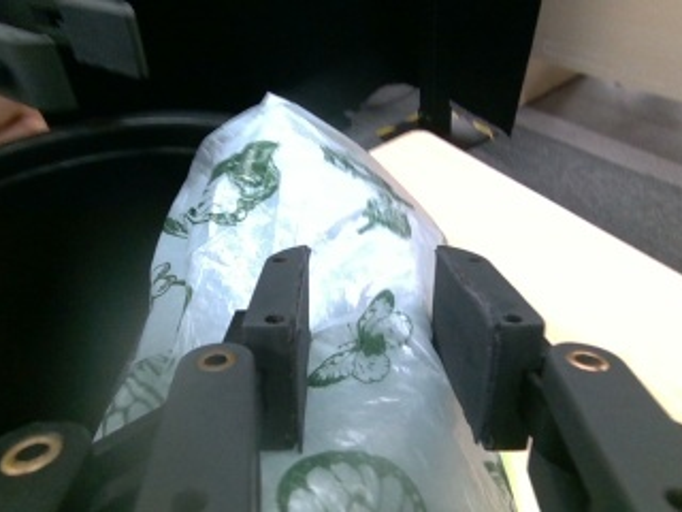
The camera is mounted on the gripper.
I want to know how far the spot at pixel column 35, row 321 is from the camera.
~23.8 cm
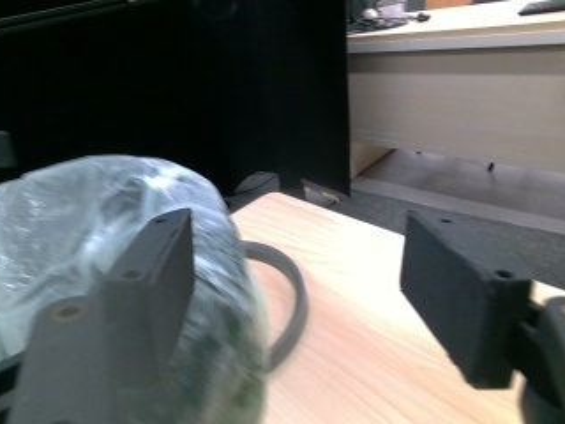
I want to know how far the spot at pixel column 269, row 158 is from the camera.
~197.0 cm
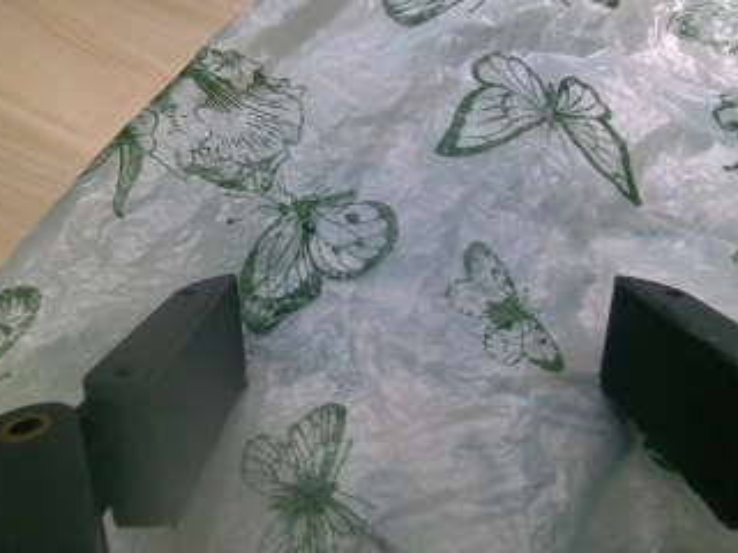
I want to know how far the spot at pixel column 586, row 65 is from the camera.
~13.3 cm
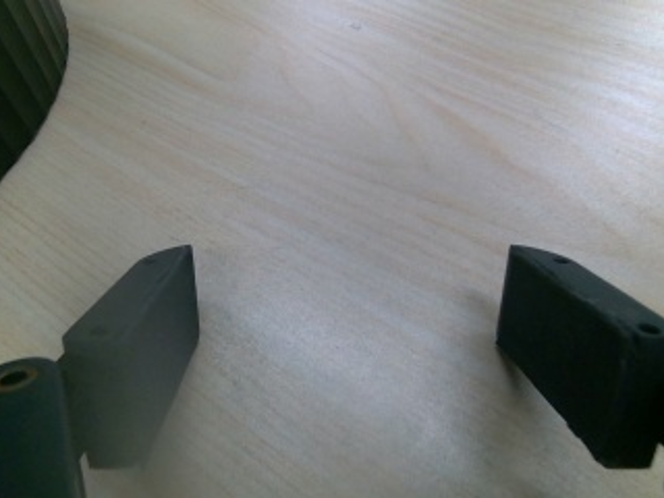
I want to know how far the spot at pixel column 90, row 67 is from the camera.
~14.8 cm
